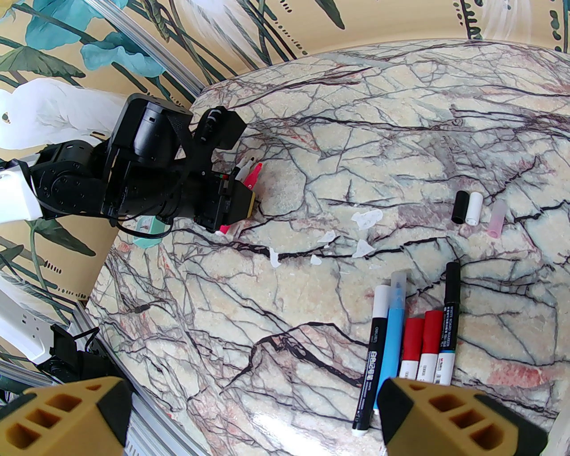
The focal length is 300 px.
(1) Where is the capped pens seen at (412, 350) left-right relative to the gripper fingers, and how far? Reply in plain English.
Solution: To line the gripper up with the capped pens seen at (412, 350), it needs to move 12.8 cm to the right.
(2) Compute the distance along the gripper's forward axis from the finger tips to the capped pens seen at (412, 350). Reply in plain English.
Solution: Along where the gripper points, the separation between its tips and the capped pens seen at (412, 350) is 8.4 cm.
